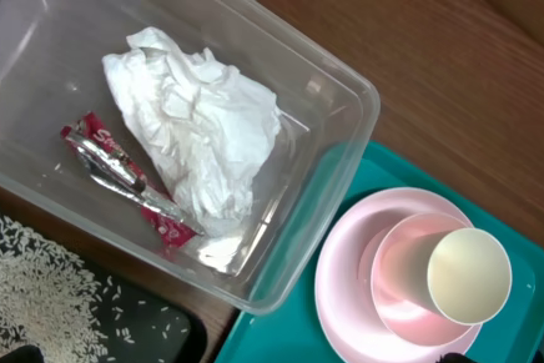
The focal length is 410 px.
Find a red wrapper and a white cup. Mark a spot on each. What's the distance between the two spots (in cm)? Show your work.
Red wrapper: pixel (175, 232), depth: about 34.3 cm
White cup: pixel (447, 272), depth: about 32.6 cm
Difference across the image: about 22.5 cm
Depth difference = 34.3 - 32.6 = 1.7 cm
Total distance = sqrt(difference across the image^2 + depth difference^2) = sqrt(22.5^2 + 1.7^2) = 22.6 cm
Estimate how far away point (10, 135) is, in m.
0.33
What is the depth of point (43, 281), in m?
0.34
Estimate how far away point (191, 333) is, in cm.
36.2
